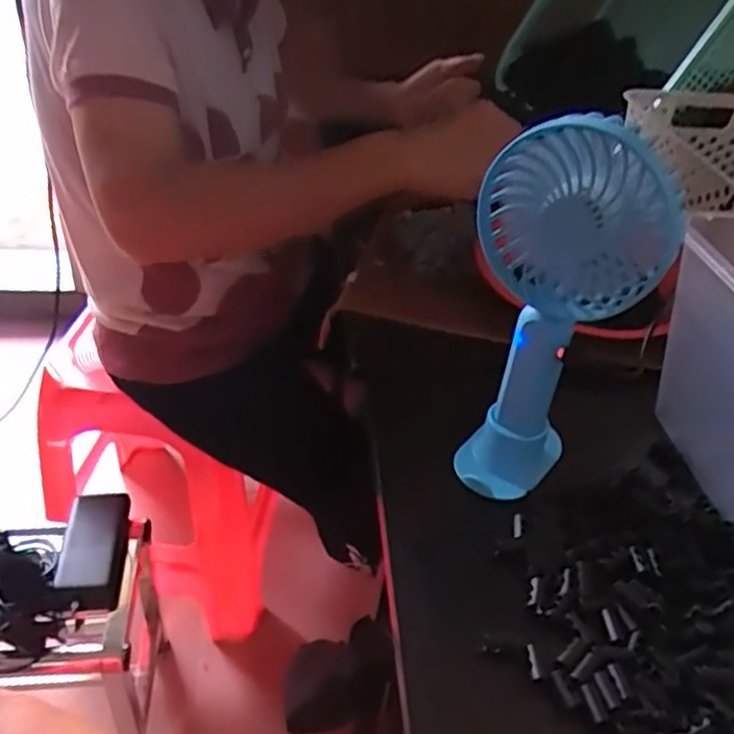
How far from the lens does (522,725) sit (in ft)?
1.073

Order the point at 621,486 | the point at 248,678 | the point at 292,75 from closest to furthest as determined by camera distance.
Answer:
the point at 621,486 → the point at 292,75 → the point at 248,678

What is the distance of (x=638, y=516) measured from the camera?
16.55 inches

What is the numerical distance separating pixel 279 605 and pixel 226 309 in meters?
0.640

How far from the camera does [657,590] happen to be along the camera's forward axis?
0.375 meters

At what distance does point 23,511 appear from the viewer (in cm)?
115.3

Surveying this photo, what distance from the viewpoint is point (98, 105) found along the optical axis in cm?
56.9

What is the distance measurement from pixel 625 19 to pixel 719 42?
29.1 cm

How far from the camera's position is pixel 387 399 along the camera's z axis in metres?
0.559

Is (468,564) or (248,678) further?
(248,678)

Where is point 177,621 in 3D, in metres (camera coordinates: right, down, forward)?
(-0.300, 0.404, 1.103)

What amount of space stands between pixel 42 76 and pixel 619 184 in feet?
1.534

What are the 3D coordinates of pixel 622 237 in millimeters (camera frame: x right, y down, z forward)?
(130, -66, 361)

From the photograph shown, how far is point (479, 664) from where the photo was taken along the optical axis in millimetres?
347

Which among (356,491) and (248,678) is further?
(248,678)

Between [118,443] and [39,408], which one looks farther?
[118,443]

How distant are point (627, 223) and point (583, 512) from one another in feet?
0.569

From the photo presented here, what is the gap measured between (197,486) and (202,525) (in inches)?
2.90

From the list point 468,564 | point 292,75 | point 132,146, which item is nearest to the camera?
point 468,564

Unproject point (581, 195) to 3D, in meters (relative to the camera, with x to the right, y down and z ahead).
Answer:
(0.106, -0.085, 0.352)

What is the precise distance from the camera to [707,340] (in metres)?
0.437

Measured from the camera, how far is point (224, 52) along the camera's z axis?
0.760 m

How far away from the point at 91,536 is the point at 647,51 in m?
0.990
